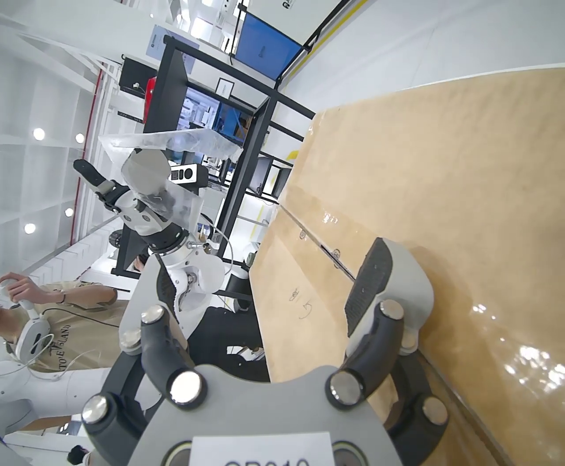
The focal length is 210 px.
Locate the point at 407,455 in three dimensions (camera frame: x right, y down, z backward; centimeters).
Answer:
(3.7, 6.0, -5.5)

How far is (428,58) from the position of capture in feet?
3.380

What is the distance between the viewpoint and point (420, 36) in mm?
1113

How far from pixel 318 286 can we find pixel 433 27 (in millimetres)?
1718

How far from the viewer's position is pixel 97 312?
2.651ft

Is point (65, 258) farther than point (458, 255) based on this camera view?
Yes

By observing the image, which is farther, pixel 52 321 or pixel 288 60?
pixel 288 60

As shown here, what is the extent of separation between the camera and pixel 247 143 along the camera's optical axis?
0.998 meters

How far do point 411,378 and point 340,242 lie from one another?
0.294ft

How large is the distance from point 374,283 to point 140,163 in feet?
0.877

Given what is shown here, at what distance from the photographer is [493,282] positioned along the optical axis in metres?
0.068

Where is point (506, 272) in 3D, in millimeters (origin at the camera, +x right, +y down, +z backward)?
(78, 12, -66)

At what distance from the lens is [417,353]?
84 mm

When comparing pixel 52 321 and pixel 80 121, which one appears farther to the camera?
pixel 80 121

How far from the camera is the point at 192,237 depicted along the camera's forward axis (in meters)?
0.359

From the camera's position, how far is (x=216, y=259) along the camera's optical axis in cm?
40.1

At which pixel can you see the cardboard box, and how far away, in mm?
(419, 175), 102 mm

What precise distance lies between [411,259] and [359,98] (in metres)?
1.893
